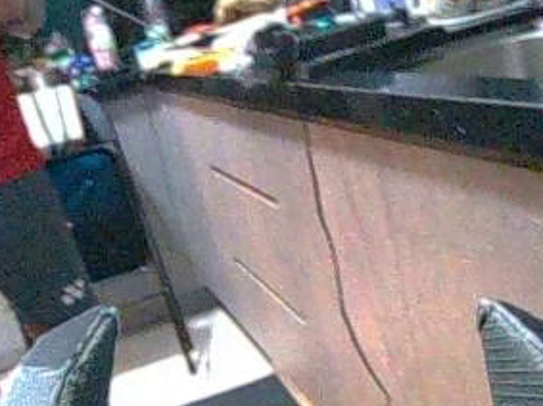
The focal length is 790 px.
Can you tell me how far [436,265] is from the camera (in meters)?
0.92

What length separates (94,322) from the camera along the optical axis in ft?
0.33

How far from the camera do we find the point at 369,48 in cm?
114.9

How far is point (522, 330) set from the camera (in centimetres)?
10.2

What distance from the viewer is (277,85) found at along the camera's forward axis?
117.6cm

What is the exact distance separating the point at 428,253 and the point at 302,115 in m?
0.32

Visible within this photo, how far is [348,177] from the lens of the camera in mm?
1080

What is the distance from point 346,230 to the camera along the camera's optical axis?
3.724 ft

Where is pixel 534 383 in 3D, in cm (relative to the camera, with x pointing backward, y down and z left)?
(-9.8, 2.2, -3.2)

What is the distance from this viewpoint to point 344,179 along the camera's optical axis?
1095 millimetres

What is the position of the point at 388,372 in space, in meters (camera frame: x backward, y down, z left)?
(-1.130, 0.243, -0.165)

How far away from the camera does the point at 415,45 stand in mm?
1204

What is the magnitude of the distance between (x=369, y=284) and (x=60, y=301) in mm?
562

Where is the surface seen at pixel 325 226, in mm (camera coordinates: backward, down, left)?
(-1213, 38, -80)
